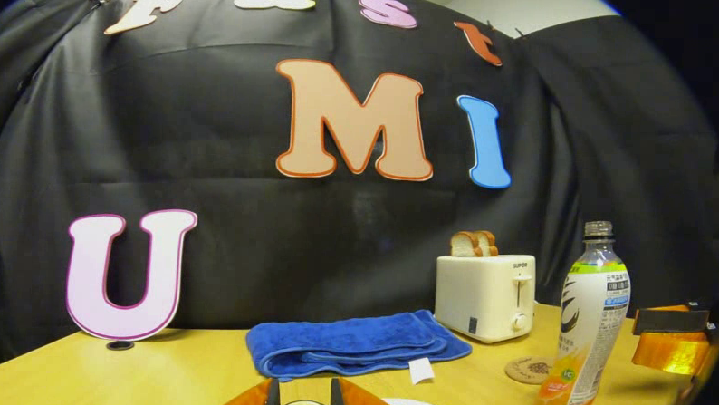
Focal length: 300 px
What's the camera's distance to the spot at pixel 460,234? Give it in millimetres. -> The camera is 588 mm from the spot at pixel 460,234.
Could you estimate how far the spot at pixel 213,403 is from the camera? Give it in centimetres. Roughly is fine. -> Depth: 21 cm.
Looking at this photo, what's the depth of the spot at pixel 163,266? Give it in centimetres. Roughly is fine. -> 47 cm, roughly.
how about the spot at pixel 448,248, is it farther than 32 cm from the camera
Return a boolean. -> True
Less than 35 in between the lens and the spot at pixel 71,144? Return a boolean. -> True
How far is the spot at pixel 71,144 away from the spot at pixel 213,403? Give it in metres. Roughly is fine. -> My estimate is 0.74 m.
